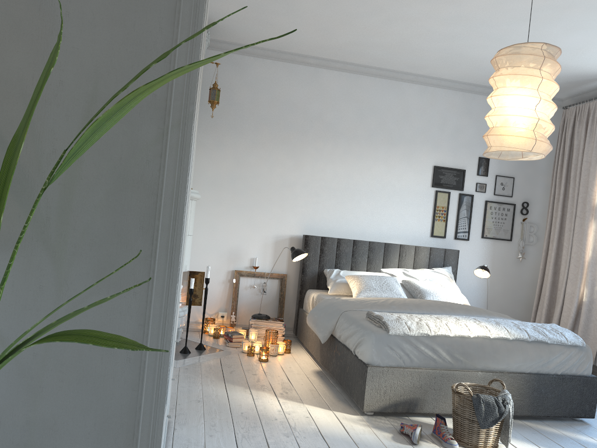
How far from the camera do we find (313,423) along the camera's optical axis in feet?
9.77

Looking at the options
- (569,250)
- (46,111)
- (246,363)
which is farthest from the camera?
(569,250)

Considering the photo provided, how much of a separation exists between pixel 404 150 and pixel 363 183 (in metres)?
0.57

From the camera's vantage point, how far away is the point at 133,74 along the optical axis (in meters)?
1.35

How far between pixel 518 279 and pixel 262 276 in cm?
290

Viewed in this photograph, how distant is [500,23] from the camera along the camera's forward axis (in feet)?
13.0

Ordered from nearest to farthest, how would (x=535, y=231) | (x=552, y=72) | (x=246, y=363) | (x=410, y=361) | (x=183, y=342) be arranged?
(x=552, y=72), (x=410, y=361), (x=246, y=363), (x=183, y=342), (x=535, y=231)

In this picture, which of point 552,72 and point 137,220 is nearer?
point 137,220

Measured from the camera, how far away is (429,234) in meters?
5.56

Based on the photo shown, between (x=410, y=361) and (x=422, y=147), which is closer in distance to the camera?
(x=410, y=361)

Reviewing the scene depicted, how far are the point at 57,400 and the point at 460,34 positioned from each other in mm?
4048

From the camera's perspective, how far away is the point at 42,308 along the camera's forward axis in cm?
132

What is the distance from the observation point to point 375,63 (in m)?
5.17

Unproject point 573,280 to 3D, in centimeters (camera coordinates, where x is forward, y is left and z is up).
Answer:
(507, -270, -46)

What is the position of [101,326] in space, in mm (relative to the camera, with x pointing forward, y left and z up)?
(1355, 516, -245)

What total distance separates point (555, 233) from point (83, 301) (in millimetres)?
5116

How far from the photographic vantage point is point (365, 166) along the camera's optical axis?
5388mm

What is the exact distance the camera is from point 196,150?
5.04 meters

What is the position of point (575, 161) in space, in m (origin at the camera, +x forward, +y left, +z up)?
(5.24, -2.81, 0.73)

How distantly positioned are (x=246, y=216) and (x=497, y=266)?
282 centimetres

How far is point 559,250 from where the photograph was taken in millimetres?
5343

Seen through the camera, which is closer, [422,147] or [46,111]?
[46,111]

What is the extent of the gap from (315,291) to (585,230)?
2.65m
